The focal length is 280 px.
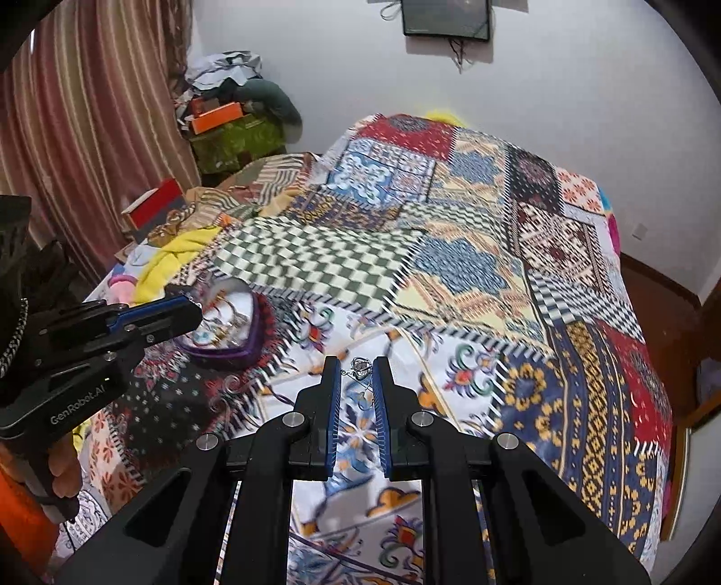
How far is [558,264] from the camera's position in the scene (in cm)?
39.7

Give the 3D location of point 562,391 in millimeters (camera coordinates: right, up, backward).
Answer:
(171, -76, -168)

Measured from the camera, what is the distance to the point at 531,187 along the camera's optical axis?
0.502 metres

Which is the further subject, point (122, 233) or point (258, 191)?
point (122, 233)

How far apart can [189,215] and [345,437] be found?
2.972 ft

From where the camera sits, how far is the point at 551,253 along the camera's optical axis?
0.417 m

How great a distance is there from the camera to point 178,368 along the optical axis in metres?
0.251

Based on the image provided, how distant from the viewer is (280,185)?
3.184ft

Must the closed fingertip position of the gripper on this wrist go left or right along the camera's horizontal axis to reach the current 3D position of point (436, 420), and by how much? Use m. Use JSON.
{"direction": "right", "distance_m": 0.025}

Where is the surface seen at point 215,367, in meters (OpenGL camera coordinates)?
(-0.135, -0.069, -0.247)

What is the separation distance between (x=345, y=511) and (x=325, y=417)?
5.83 inches

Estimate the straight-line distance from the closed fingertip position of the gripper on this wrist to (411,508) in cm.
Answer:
12.9

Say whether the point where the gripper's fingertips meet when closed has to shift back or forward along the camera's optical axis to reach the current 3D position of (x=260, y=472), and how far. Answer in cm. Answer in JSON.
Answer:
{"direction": "back", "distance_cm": 7.3}

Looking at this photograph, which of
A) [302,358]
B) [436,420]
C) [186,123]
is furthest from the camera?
[186,123]

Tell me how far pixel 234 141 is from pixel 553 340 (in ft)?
5.329

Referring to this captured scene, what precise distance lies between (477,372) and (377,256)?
0.166 metres

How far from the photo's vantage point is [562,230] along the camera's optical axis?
0.448 m

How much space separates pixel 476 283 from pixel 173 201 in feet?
4.064

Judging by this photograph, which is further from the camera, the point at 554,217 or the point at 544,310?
the point at 554,217

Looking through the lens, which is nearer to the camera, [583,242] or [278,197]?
[583,242]

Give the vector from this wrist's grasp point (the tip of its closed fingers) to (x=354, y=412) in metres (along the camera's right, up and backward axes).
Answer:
(0.001, -0.059, -0.090)

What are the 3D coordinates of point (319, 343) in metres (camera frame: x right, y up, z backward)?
(-0.029, -0.042, -0.252)

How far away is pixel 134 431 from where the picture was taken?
0.646ft

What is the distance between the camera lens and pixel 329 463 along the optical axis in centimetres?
6.6

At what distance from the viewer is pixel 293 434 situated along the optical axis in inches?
2.81

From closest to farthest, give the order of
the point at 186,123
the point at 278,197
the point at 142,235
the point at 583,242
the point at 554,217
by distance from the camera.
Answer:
1. the point at 583,242
2. the point at 554,217
3. the point at 278,197
4. the point at 142,235
5. the point at 186,123

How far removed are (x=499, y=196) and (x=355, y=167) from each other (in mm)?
315
